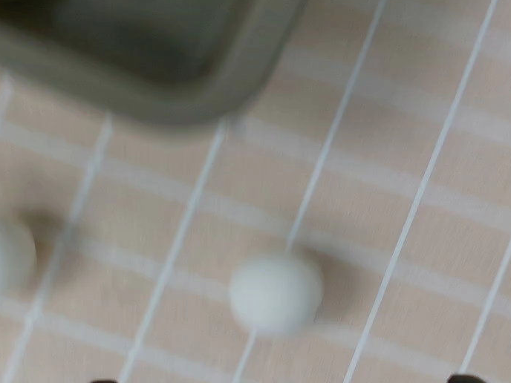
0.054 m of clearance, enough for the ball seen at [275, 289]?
Yes.
